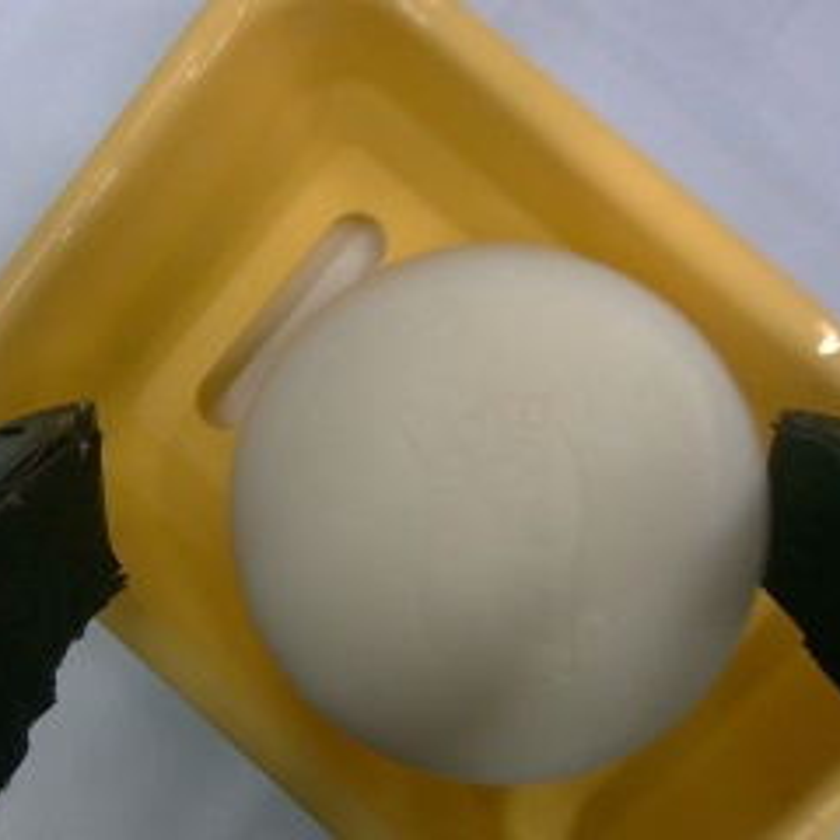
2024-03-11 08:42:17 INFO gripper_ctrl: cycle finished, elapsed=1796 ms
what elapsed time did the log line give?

1796 ms

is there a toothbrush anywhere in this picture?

no, there isn't one

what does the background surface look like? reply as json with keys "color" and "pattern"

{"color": "pale bluish white", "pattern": "plain"}

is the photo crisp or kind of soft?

kind of soft and blurry

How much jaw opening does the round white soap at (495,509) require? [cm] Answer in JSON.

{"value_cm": 8.6}

